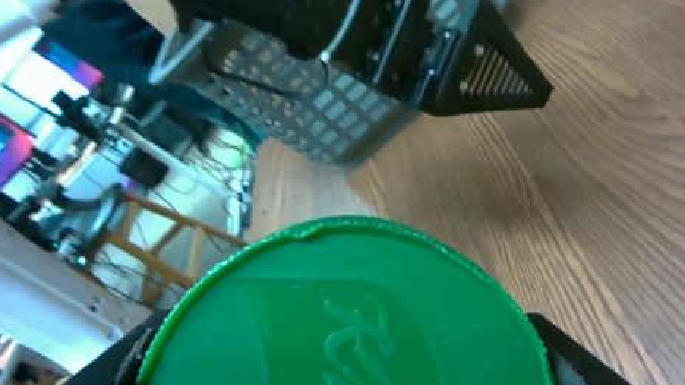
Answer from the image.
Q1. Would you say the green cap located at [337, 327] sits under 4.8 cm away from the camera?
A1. no

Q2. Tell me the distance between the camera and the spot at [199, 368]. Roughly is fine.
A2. 7 cm

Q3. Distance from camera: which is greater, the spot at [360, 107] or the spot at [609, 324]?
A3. the spot at [360, 107]

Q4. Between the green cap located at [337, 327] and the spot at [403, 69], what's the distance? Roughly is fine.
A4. 21 cm

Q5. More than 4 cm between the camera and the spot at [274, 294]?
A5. yes

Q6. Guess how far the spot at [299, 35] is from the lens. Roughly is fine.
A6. 27 cm

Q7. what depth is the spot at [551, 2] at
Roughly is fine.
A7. 57 cm

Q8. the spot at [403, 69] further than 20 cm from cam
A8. yes

